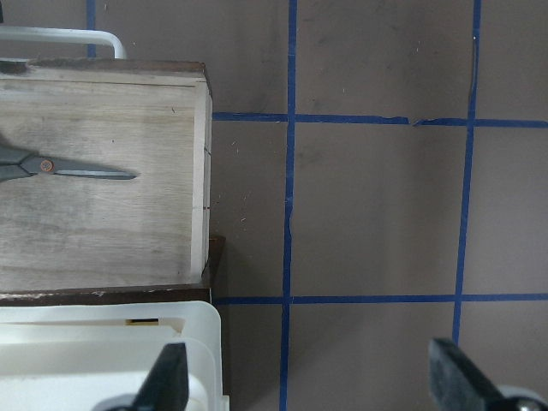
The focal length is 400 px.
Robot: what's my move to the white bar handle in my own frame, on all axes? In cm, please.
To get to the white bar handle: 24.5 cm to the left, 18.9 cm up and 19.9 cm forward.
